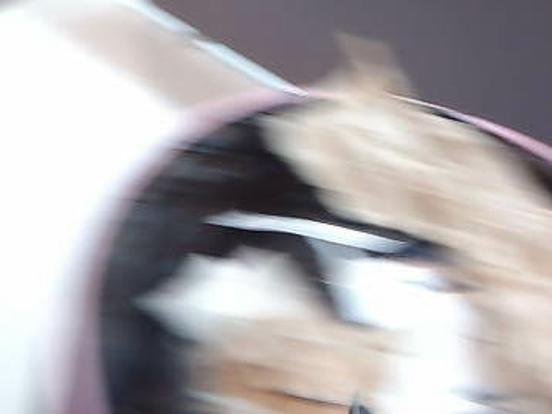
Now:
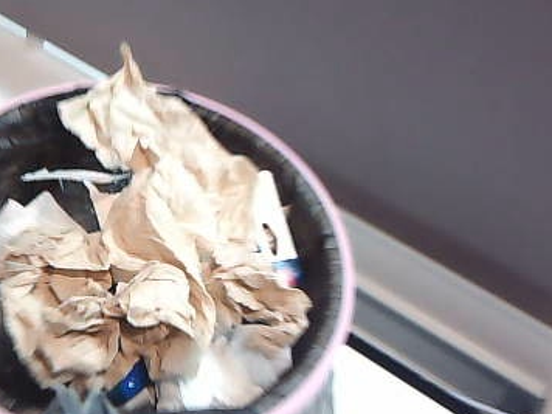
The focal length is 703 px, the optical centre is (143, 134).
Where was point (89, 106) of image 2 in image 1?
[321, 127]
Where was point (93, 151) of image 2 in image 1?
[327, 194]
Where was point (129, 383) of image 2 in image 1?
out of view
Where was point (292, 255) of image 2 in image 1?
out of view
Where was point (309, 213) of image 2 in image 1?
out of view
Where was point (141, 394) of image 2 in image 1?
out of view
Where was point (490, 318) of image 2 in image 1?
out of view
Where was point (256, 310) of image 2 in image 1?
out of view
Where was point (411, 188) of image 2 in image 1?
out of view
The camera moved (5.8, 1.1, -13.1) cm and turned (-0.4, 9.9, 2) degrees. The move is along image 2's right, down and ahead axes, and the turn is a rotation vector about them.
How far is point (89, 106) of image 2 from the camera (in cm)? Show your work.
Same point in image 1: (321, 127)
Lens distortion: small
Corrected for the turn = (321, 127) rotated by (0.4, -9.9, -2) degrees = (196, 118)
Shift in x = 196 - 89 = 107 px
Pixels from centre = 196 - 143 = 53 px
Depth = (focal length * move right - pixels from centre * move ahead) / shift = (703 * 5.8 - 53 * (-13.1)) / 107 = (4077.4 - (-694.3)) / 107 = 4771.7 / 107 = 44.6 cm
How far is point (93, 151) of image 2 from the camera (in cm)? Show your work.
Same point in image 1: (327, 194)
Lens distortion: small
Corrected for the turn = (327, 194) rotated by (0.4, -9.9, -2) degrees = (203, 183)
Shift in x = 203 - 93 = 110 px
Pixels from centre = 203 - 143 = 60 px
Depth = (focal length * move right - pixels from centre * move ahead) / shift = (703 * 5.8 - 60 * (-13.1)) / 110 = (4077.4 - (-786)) / 110 = 4863.4 / 110 = 44.2 cm
